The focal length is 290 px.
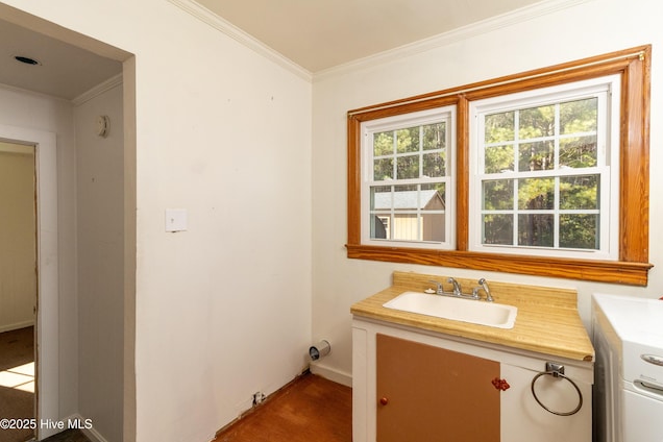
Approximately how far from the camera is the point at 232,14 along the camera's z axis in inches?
67.0

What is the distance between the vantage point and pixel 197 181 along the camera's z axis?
167 cm

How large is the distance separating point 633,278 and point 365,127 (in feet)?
6.00

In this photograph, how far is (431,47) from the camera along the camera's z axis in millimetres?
1963

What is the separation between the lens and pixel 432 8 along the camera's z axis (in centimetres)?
167

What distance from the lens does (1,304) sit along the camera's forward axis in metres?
3.77

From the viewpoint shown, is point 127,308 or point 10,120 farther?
point 10,120

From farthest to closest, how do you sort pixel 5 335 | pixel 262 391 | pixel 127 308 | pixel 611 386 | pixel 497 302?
pixel 5 335
pixel 262 391
pixel 497 302
pixel 127 308
pixel 611 386

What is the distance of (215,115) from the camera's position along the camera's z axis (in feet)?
5.76

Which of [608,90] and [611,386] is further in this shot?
[608,90]

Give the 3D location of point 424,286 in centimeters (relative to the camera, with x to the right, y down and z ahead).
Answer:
(64, 45, 198)

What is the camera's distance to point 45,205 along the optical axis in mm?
2103

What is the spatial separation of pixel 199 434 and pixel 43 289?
61.1 inches

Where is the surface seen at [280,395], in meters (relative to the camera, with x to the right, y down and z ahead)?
(-0.38, 1.33, 2.20)

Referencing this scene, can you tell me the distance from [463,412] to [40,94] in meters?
3.32

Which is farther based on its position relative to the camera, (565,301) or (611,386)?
(565,301)

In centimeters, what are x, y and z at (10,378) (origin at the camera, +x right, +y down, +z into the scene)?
(-295, 145, 267)

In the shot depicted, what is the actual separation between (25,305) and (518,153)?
19.5 ft

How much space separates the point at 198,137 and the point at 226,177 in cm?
29

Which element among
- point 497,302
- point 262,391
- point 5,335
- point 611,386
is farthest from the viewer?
point 5,335

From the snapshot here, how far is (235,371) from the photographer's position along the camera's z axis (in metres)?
1.91

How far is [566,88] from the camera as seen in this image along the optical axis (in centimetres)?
160

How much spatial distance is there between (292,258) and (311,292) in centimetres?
40
